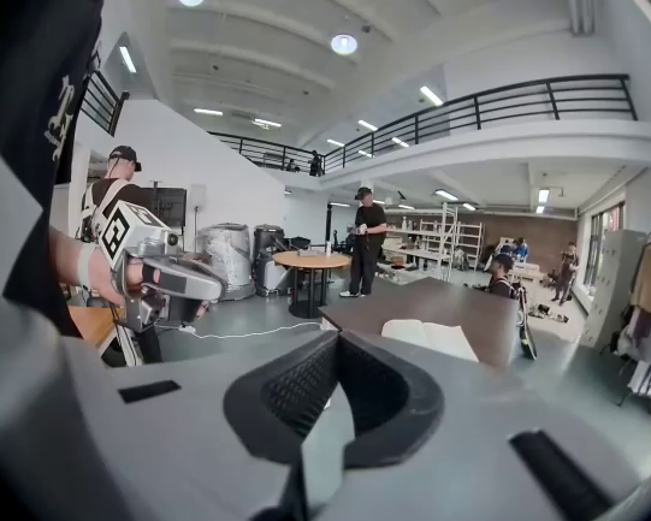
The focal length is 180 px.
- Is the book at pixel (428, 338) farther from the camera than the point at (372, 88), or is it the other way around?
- the point at (372, 88)
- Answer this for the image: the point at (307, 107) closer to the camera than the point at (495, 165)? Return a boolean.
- false
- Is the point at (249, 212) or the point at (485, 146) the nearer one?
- the point at (485, 146)
